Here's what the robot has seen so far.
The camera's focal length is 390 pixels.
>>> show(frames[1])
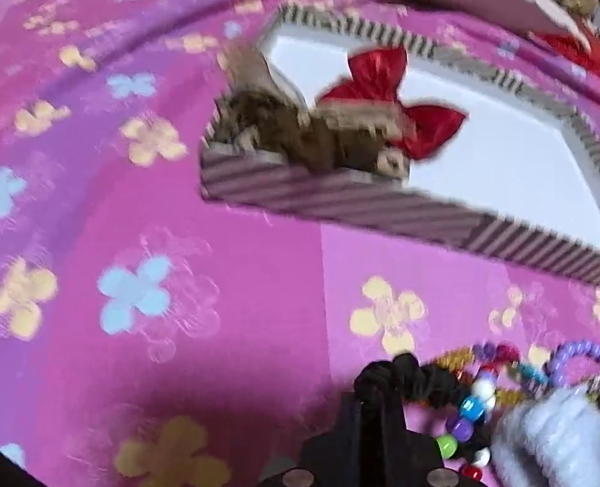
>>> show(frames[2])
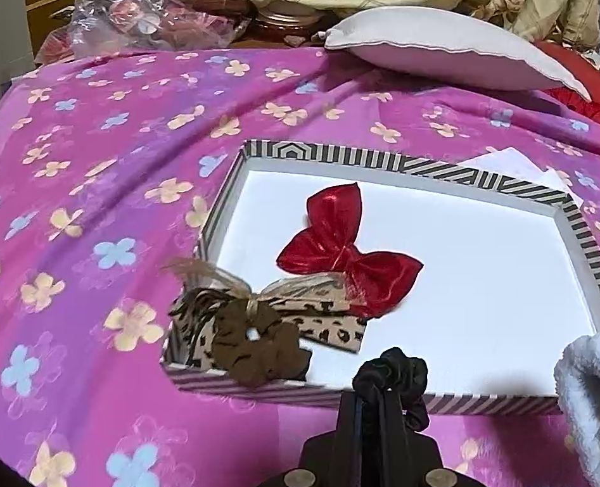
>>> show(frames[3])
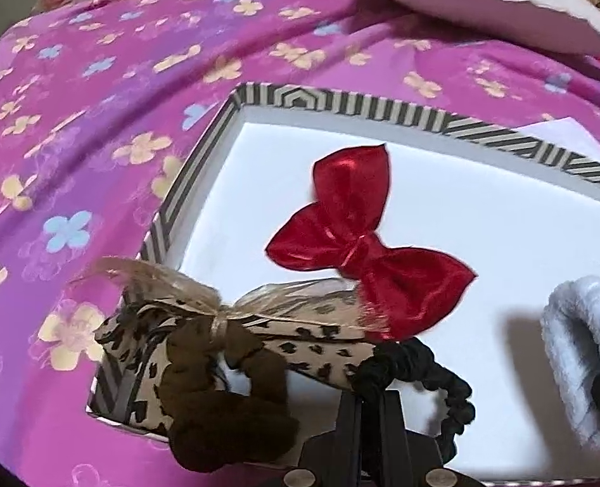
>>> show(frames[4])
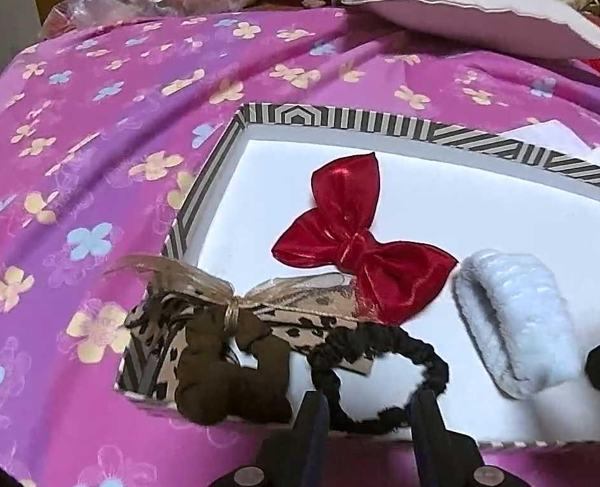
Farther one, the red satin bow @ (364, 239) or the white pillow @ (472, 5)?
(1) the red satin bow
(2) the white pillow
2
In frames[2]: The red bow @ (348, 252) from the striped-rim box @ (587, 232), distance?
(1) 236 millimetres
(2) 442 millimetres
1
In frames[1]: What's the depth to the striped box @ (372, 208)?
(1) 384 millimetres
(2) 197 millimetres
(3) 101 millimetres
2
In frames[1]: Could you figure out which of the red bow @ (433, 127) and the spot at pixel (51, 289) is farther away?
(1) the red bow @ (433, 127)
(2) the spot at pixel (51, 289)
1
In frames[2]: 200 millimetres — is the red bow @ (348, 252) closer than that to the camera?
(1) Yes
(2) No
2
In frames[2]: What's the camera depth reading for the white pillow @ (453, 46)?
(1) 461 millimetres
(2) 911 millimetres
1
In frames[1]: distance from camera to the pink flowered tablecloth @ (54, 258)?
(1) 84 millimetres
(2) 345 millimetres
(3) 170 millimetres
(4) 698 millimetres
3
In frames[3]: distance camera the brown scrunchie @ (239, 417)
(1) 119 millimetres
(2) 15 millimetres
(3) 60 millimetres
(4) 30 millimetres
1
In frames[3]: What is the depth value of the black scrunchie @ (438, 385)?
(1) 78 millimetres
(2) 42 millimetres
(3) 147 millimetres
3
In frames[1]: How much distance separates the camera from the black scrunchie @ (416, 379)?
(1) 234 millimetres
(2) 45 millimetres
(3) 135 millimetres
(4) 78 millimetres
3
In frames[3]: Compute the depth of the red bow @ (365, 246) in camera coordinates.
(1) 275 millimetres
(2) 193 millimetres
2
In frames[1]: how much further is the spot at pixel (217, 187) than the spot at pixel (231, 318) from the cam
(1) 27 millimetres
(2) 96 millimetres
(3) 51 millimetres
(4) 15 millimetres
1
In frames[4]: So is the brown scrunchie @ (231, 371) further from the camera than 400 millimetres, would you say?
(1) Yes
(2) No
2
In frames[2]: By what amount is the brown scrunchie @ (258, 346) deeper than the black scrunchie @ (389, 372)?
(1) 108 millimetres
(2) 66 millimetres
2
